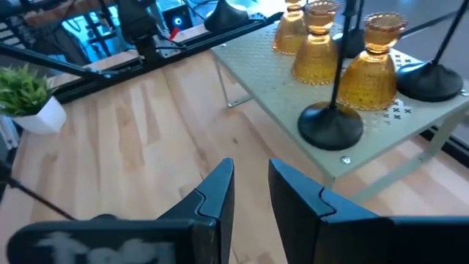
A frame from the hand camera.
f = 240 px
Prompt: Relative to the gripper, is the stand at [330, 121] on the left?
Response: nope

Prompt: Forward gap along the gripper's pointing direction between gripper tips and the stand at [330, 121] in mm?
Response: Along the gripper's pointing direction, the stand at [330, 121] lies ahead of the fingertips by 142 millimetres.

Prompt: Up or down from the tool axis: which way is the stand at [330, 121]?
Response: In the gripper's own frame, pointing straight at the stand at [330, 121] requires the gripper to move down.

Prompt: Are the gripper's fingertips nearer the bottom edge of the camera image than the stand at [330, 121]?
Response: Yep.

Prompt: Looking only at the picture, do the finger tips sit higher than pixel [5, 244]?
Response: Yep.

